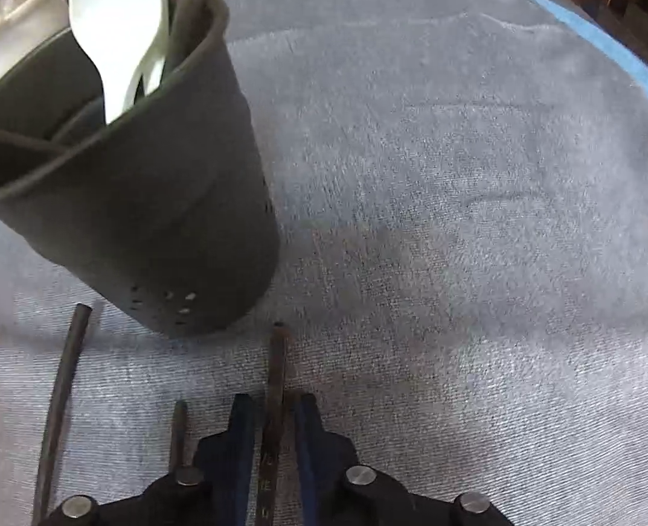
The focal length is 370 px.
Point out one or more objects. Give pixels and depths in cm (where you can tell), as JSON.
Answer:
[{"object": "black holder", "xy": [144, 207], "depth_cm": 8.0}, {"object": "white spoon", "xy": [111, 3]}]

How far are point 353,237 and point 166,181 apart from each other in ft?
0.319

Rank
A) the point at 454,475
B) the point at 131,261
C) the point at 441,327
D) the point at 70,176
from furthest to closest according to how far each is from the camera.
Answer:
the point at 441,327
the point at 454,475
the point at 131,261
the point at 70,176

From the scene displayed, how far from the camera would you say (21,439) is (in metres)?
0.121

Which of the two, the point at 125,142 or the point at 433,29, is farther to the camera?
the point at 433,29

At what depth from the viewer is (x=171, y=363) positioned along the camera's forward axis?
13.9cm

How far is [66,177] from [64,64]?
64 mm

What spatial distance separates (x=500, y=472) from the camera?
0.117m

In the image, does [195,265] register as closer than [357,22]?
Yes

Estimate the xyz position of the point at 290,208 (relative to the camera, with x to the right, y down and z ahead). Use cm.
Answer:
(-1.5, -2.5, 17.1)

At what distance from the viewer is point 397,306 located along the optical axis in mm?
148

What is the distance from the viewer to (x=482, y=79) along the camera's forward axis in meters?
0.217

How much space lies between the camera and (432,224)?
165 mm

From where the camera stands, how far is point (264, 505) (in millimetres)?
113

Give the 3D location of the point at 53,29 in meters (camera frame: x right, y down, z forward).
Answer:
(-0.270, -0.266, 0.259)

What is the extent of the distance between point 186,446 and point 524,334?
0.147 m

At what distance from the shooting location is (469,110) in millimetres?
202

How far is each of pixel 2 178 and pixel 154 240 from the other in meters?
0.049
